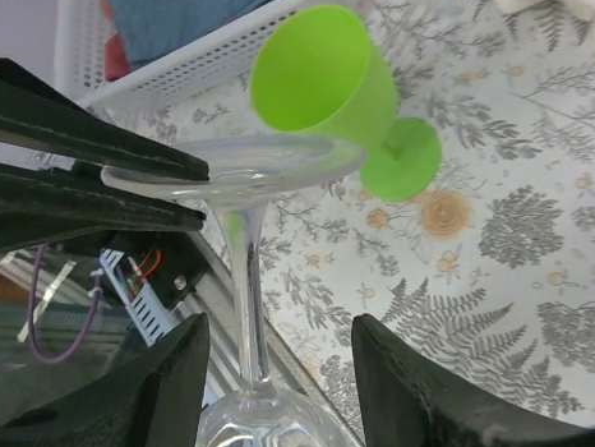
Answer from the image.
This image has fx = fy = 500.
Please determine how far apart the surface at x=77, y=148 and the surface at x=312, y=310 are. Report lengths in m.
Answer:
0.370
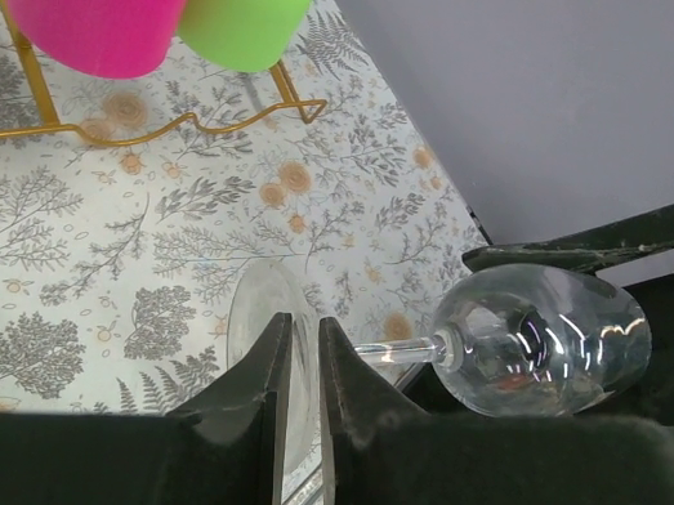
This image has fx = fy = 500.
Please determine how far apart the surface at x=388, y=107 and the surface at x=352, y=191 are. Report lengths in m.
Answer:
0.169
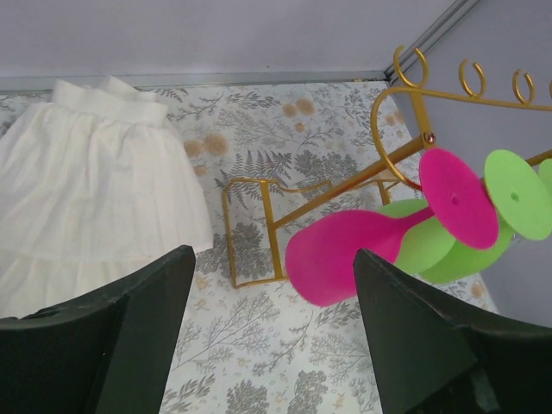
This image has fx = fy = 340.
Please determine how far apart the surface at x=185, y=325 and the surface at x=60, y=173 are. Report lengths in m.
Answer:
0.244
